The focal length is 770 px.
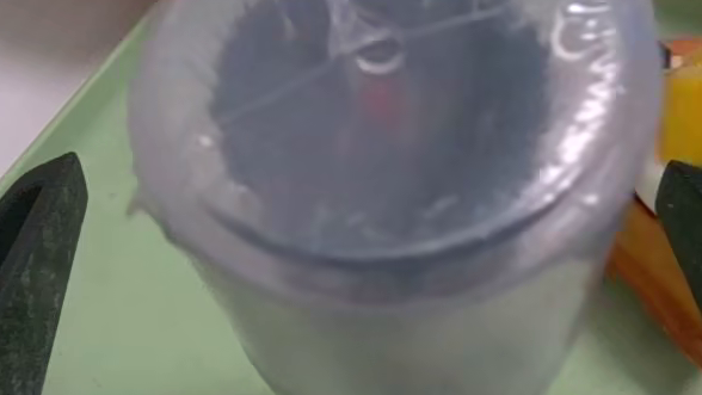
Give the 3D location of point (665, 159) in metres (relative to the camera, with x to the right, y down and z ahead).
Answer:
(0.066, -0.008, 0.165)

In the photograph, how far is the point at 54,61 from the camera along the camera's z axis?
261mm

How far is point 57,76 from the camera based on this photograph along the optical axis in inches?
10.12

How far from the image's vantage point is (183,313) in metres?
0.210

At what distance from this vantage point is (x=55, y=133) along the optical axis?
0.235 m

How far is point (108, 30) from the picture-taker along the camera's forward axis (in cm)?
26.5

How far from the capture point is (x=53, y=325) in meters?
0.104

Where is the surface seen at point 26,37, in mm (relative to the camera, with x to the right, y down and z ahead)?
(-116, -57, 268)

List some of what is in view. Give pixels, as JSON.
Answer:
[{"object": "bottle", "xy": [429, 347]}]

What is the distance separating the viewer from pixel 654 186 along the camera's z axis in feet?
0.547

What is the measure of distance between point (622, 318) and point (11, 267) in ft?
0.511

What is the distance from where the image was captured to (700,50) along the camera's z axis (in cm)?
17.5
